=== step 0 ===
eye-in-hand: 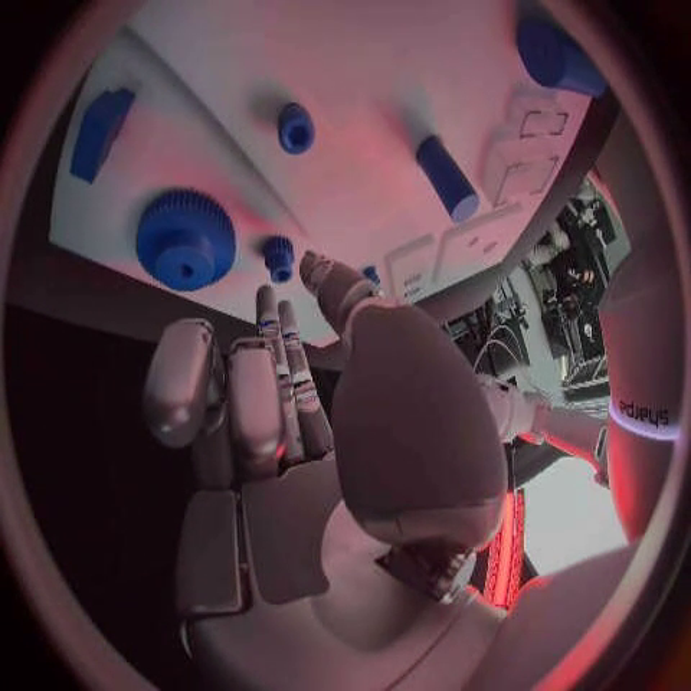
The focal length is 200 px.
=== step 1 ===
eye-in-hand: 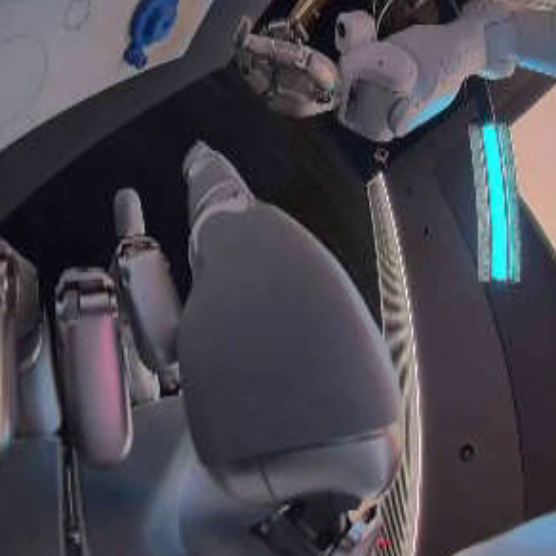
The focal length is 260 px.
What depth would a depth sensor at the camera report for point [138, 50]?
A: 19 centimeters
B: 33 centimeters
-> A
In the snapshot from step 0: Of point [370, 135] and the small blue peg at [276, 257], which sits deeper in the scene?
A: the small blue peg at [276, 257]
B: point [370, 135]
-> A
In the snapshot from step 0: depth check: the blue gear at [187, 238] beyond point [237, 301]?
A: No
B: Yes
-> A
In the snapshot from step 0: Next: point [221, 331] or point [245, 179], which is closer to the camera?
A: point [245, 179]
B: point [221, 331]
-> A
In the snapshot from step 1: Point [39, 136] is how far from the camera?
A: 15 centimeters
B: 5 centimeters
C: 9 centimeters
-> A
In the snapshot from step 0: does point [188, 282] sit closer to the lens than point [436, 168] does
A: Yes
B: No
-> B
